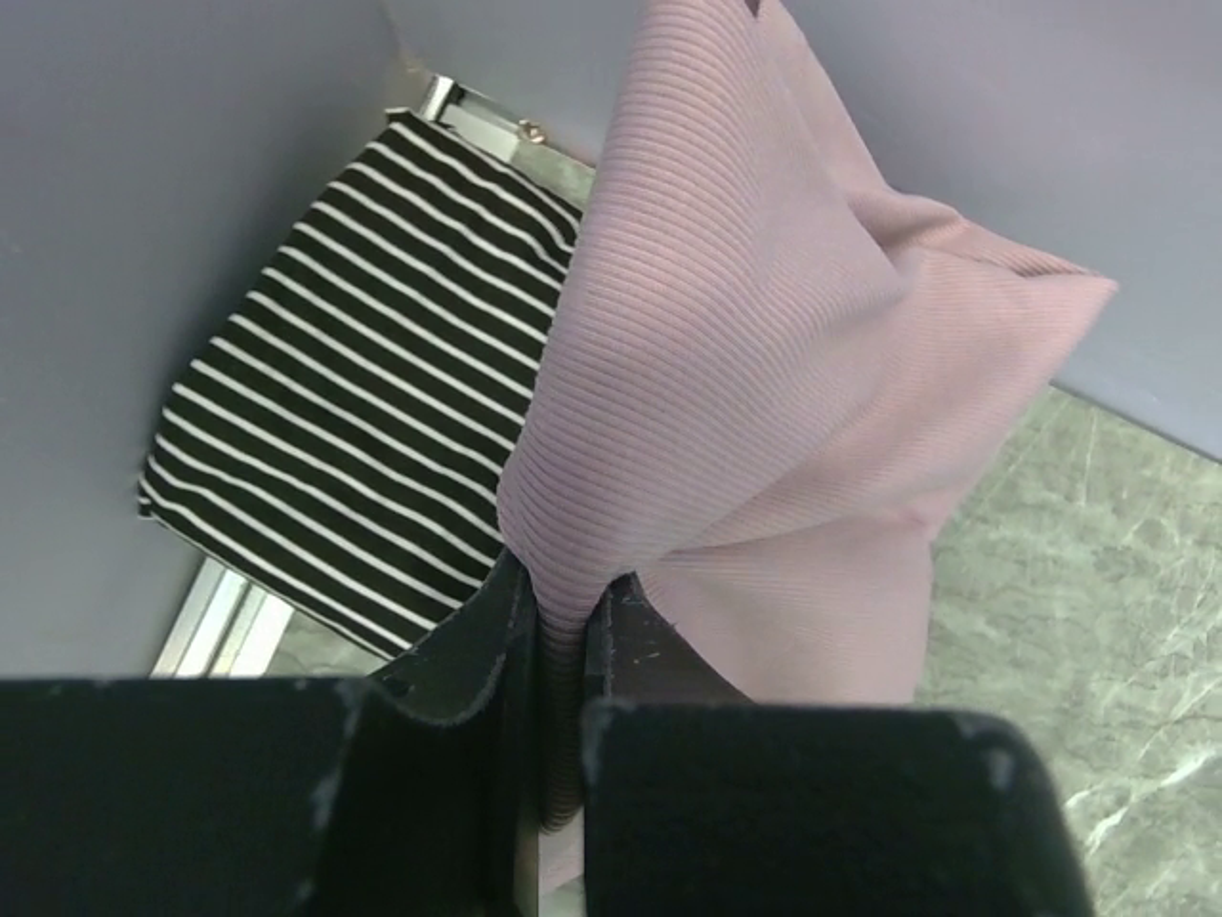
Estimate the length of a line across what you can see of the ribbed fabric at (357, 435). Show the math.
True size ≈ 16.6 cm
Opposite edges: (265, 587), (516, 175)
Apparent size = √((516 - 265)² + (587 - 175)²) = 482 px
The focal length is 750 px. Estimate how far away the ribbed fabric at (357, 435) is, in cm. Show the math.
Depth = focal length × true size / apparent size = 750 × 16.6 / 482 = 25.8 cm
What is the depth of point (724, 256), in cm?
11.6
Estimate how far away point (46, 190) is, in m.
0.151
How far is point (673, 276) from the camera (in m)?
0.112
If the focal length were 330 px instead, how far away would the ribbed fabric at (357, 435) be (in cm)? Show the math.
Depth = focal length × true size / apparent size = 330 × 16.6 / 482 = 11.4 cm
